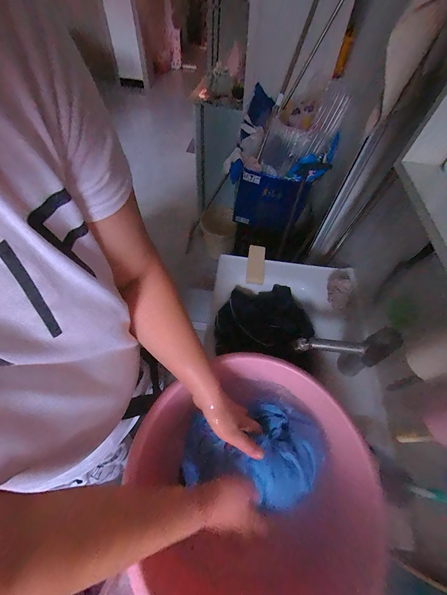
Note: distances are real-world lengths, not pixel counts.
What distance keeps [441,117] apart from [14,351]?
53.0 centimetres

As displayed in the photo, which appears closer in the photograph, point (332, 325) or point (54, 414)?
point (54, 414)

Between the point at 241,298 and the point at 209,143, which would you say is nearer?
the point at 241,298

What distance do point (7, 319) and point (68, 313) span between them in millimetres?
41

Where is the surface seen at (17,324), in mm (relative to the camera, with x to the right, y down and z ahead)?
(-155, 20, 184)

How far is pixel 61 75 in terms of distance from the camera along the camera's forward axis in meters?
0.153

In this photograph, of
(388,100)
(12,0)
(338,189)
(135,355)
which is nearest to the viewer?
(12,0)

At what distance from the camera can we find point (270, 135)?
958 millimetres

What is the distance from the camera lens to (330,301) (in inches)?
25.13

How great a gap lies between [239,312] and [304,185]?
2.105ft

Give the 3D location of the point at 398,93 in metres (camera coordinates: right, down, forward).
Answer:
(0.347, -0.405, 0.483)

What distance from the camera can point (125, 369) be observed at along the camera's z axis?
1.123 feet

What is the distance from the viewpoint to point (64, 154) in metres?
0.171

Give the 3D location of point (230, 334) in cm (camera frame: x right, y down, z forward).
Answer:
(1.7, 8.7, 56.7)

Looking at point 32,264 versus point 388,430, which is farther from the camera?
point 388,430

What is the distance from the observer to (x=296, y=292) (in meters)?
0.685

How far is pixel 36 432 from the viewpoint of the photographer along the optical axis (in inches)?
8.57

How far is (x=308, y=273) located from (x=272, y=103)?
2.549ft

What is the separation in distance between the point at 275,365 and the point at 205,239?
3.685ft

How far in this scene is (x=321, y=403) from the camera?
0.420m

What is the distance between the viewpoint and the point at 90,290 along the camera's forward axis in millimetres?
219

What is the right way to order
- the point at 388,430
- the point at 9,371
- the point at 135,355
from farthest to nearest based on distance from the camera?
the point at 388,430, the point at 135,355, the point at 9,371

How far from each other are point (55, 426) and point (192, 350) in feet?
0.577
